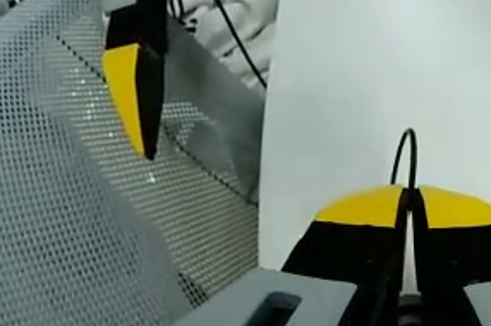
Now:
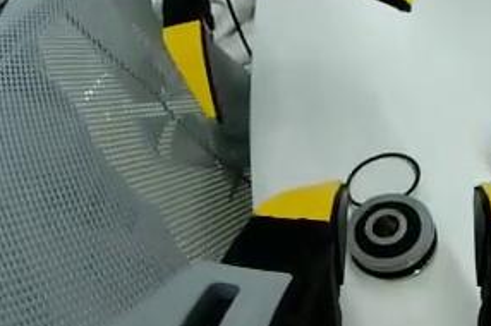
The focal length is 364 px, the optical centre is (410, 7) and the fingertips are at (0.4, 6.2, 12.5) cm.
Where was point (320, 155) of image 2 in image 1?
[329, 179]
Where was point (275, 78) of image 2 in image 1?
[289, 94]
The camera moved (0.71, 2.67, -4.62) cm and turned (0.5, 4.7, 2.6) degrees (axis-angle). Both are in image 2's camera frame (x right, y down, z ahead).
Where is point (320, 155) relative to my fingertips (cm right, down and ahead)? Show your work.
Same point in image 1: (329, 179)
Lens distortion: too large to triangulate
Estimated depth ≈ 21.4 cm
Right of the camera ≈ -5.7 cm
Down from the camera ≈ 9.4 cm
Offset = (right, down, depth) - fingertips = (-5.7, 9.4, 21.4) - (0.4, 6.2, 12.5) = (-6.1, 3.2, 8.9) cm
If I closed now, would that point be between the fingertips? no
